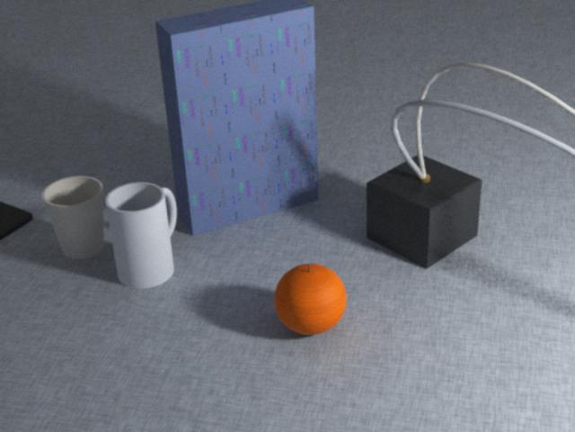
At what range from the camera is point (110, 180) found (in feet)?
4.46

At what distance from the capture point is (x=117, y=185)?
1344 millimetres

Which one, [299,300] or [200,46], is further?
[200,46]

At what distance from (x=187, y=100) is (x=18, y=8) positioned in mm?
1069

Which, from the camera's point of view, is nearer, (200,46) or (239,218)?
(200,46)

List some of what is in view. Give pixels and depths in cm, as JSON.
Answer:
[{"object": "box", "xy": [241, 111], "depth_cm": 116.3}]

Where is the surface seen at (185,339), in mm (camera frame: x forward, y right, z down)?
(1040, -115, 140)

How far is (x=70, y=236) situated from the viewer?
1161mm

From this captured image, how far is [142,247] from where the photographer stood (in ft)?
3.60

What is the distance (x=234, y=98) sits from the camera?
3.774 feet

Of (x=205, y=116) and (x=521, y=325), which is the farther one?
(x=205, y=116)

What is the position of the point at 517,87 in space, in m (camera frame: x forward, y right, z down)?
(1.575, 0.395, -0.219)

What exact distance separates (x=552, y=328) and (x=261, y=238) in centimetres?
38.9

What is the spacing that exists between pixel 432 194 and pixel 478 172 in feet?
0.79

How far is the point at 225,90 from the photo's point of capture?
44.83 inches

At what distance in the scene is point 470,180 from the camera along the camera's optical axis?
3.756 ft

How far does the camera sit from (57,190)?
1.19 metres

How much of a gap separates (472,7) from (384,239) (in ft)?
3.01
